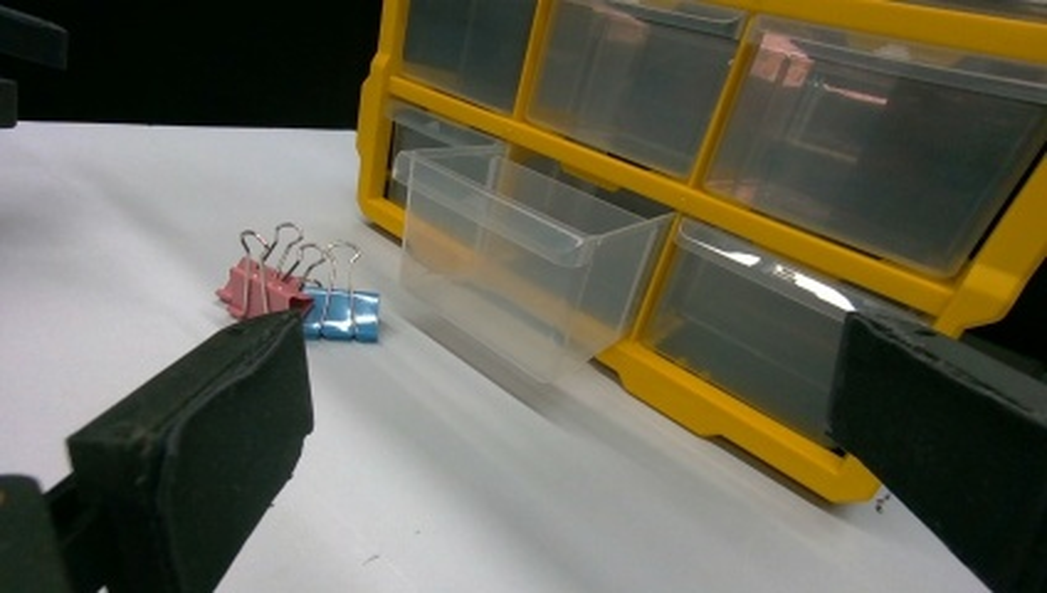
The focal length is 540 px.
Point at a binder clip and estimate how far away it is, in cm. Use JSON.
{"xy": [344, 315], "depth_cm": 29.4}
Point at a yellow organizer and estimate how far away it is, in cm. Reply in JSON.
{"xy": [793, 38], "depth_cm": 23.5}
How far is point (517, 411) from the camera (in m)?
0.275
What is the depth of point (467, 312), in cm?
28.3
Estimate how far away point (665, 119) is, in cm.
28.0
